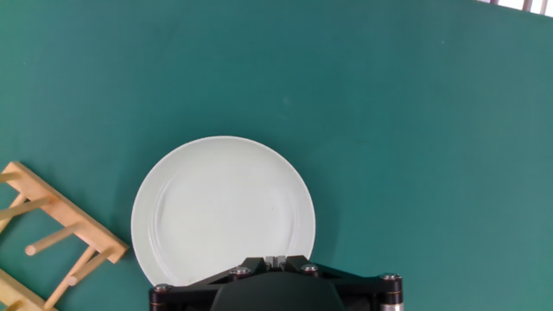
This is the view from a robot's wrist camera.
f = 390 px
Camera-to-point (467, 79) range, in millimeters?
Around 460 millimetres.
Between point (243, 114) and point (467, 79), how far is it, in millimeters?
About 266 millimetres.
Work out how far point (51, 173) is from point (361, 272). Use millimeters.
378 millimetres or so.
